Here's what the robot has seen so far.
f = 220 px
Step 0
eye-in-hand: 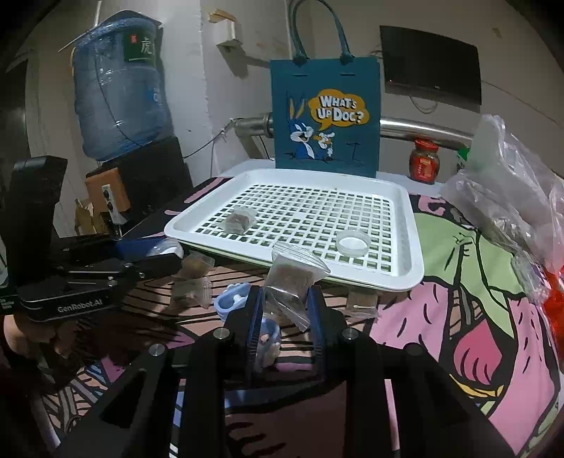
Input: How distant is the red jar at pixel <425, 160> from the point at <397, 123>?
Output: 12.5 centimetres
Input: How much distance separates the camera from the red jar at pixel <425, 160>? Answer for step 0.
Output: 41.5 centimetres
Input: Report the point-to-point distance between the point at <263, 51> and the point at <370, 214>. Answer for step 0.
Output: 79.0 centimetres
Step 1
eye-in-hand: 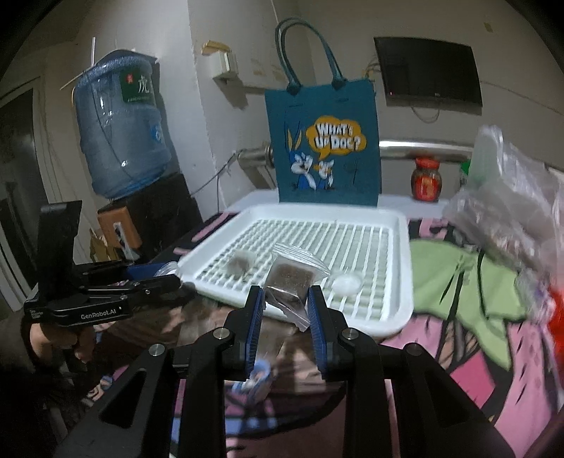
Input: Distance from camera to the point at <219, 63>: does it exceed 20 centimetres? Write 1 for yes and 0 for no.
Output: 1
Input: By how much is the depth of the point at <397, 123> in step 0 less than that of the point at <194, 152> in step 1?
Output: 12.5 centimetres
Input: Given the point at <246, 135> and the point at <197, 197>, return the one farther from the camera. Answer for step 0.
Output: The point at <246, 135>
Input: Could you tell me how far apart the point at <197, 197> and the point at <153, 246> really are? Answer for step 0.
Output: 27.0 centimetres
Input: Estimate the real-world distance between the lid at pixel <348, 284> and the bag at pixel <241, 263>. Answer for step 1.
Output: 14.8 centimetres
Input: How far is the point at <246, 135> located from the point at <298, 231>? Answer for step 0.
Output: 48.9 centimetres
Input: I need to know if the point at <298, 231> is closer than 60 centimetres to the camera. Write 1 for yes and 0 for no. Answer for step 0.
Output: 1
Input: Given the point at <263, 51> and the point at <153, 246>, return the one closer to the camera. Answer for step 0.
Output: The point at <153, 246>
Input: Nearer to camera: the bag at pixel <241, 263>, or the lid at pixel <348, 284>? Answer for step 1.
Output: The lid
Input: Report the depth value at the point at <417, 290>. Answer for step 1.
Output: 22.9 centimetres
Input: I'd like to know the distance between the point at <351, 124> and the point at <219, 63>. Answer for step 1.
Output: 42.7 centimetres
